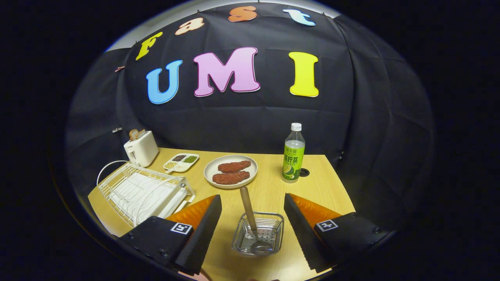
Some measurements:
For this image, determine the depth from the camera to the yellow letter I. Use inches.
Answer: Looks like 20.9 in.
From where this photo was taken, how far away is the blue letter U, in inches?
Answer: The blue letter U sits about 22.8 in away.
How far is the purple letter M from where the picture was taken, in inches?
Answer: 19.6 in.
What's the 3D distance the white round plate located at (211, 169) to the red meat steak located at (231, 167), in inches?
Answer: It comes to 3.2 in.
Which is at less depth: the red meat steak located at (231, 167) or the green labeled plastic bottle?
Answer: The green labeled plastic bottle is nearer.
